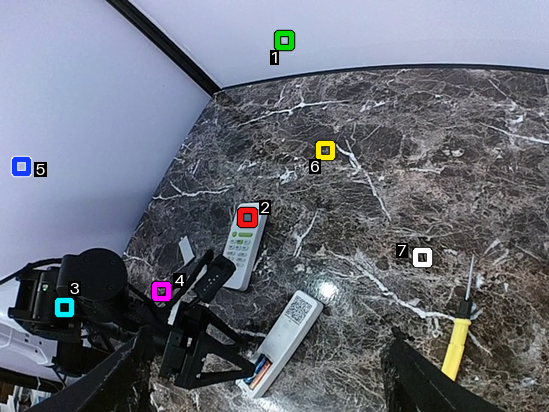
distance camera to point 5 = 50.4cm
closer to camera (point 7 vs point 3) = point 3
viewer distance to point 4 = 52.3cm
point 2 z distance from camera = 45.8cm
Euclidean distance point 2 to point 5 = 54.0cm
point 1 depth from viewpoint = 53.9cm
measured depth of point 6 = 44.9cm
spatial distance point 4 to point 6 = 39.2cm
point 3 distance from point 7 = 38.3cm
